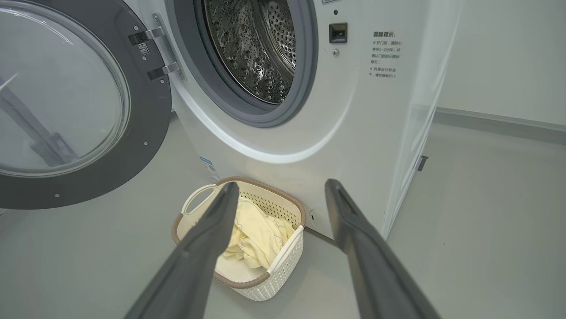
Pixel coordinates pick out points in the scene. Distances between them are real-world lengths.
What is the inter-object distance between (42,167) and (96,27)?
27.2 centimetres

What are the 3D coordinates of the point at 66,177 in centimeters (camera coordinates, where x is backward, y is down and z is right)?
(-42.0, 3.8, -42.1)

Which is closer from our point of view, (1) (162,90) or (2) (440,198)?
(1) (162,90)

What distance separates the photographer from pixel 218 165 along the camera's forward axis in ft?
2.173

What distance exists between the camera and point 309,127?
0.369 metres

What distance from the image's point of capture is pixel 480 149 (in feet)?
2.350

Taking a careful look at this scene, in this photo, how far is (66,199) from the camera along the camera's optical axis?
0.438 m

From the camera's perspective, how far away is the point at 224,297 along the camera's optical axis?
1.614 feet

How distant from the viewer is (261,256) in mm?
463

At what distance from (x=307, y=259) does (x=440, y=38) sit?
48.8 cm

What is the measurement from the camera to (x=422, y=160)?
2.301ft

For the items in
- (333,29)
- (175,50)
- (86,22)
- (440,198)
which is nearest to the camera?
(333,29)

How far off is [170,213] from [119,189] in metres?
0.337

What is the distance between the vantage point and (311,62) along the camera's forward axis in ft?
0.965

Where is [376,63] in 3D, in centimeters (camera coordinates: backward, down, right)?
(-23.0, -10.0, 10.1)

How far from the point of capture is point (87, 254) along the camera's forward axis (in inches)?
25.77

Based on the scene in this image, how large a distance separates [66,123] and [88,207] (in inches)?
23.88

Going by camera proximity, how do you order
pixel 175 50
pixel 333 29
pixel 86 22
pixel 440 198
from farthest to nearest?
pixel 440 198
pixel 175 50
pixel 86 22
pixel 333 29

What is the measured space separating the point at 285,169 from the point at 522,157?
0.778 meters

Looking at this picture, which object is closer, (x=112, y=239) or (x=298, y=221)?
(x=298, y=221)

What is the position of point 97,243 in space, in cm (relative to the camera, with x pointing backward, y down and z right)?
(-68.4, 27.2, -58.6)

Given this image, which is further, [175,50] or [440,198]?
[440,198]

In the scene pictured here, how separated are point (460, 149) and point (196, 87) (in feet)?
2.770
